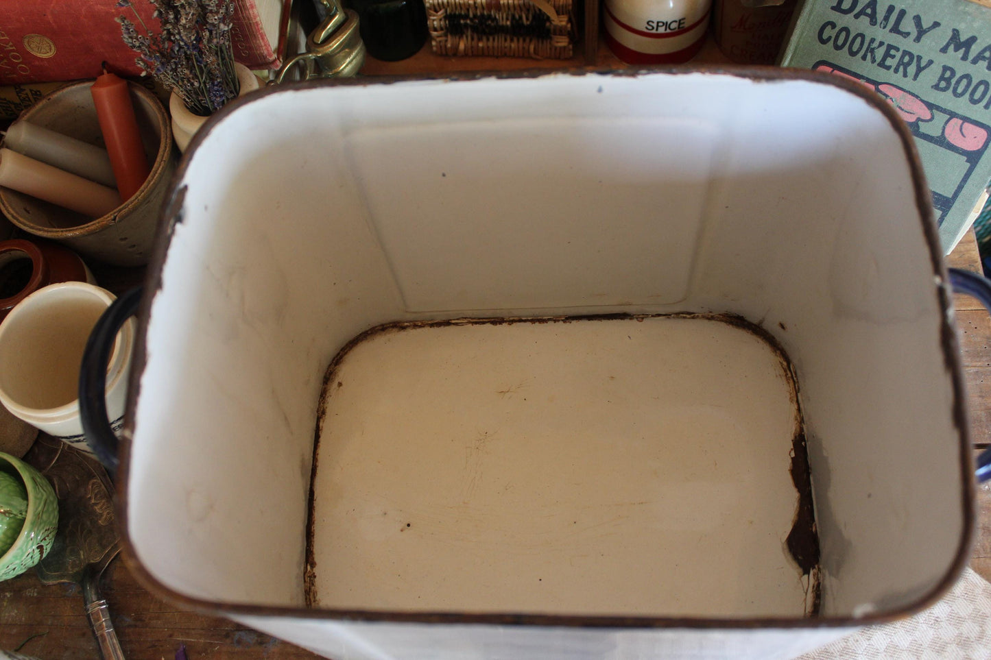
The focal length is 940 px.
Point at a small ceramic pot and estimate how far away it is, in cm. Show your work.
Location: (196, 121)
Opposite edges: (173, 131), (254, 73)
Apparent size = √((254 - 173)² + (131 - 73)²) = 100 px
Actual size ≈ 4.4 cm
Depth = focal length × actual size / apparent size = 940 × 4.4 / 100 = 41.4 cm
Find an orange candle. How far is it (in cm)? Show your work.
Location: (120, 133)
Opposite edges: (106, 73), (135, 192)
Apparent size = √((135 - 106)² + (192 - 73)²) = 122 px
Actual size ≈ 5.6 cm
Depth = focal length × actual size / apparent size = 940 × 5.6 / 122 = 43.1 cm
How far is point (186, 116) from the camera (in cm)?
41.3
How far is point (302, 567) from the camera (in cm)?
41.9
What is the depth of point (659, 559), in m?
0.410
